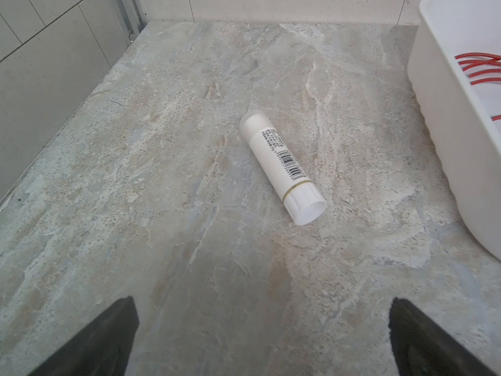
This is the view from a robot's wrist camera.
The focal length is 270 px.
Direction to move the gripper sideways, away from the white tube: left.
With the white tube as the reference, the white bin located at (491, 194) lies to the right in the picture.
